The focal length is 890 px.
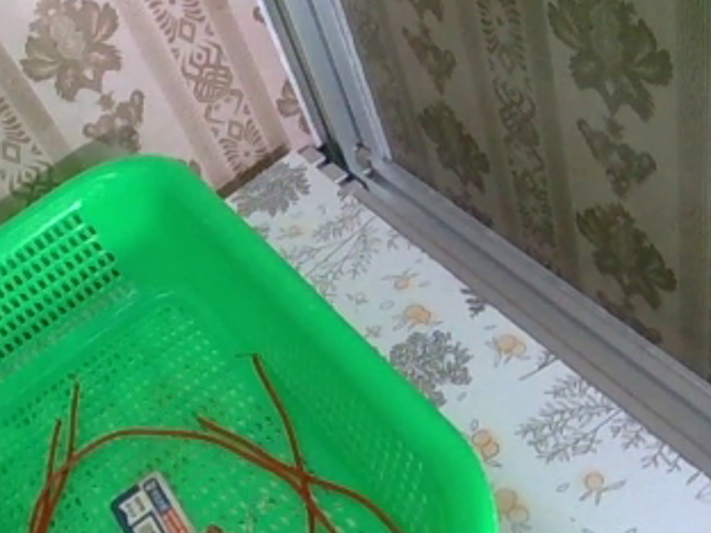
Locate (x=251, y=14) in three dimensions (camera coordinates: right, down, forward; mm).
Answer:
(-72, -172, 612)

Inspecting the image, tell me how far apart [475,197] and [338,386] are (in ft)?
0.766

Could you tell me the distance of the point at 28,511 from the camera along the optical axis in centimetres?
50.8

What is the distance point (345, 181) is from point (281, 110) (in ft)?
0.236

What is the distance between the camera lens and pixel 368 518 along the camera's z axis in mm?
452

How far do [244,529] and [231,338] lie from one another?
0.130 metres

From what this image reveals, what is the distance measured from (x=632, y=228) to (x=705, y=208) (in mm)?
63

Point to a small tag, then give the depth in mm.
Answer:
(153, 518), 481 mm

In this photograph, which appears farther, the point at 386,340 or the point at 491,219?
the point at 491,219

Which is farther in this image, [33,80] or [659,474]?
[33,80]

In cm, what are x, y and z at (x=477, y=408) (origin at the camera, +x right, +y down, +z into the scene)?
(6.3, 7.6, 48.6)

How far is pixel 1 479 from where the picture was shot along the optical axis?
0.529 m

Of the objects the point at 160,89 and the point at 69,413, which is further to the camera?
the point at 160,89

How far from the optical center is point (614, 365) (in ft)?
1.718

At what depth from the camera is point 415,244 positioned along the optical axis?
0.597 meters

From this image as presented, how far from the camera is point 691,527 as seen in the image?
0.419 m

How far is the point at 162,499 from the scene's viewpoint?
1.600ft

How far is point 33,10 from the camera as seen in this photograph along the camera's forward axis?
1.707ft
